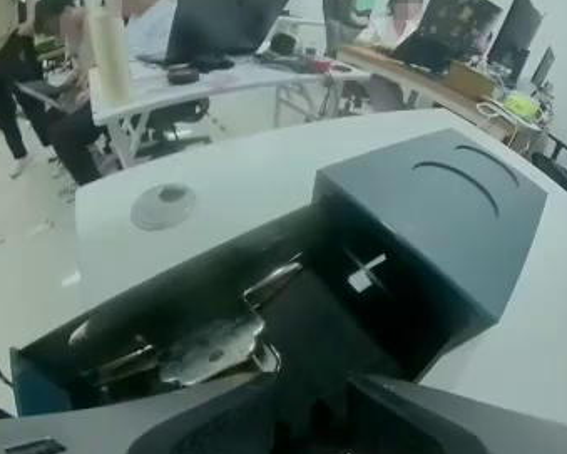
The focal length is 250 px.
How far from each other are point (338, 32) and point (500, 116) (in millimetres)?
1597

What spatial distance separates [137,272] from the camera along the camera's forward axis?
8.49 inches

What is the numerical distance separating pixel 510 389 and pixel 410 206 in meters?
0.183

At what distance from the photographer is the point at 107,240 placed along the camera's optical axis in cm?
23.9

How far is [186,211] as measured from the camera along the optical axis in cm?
26.8

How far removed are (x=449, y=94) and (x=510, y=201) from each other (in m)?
1.080

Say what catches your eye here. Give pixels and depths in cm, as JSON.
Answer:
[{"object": "dark teal container", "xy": [435, 216], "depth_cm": 16.7}]

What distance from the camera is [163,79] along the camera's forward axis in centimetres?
62.4

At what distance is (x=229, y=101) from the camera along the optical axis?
2.331m

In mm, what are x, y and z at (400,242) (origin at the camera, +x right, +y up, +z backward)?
(75, -9, -151)

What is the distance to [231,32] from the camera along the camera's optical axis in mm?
741

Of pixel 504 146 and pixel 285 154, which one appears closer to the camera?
pixel 285 154

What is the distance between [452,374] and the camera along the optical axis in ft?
0.500

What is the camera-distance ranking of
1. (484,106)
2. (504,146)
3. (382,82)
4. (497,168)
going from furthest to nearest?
(382,82)
(484,106)
(504,146)
(497,168)

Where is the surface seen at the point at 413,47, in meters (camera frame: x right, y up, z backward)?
(0.629, 0.924, -1.051)

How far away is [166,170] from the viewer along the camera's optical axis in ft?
1.057

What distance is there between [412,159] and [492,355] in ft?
0.648

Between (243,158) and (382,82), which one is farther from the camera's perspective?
(382,82)
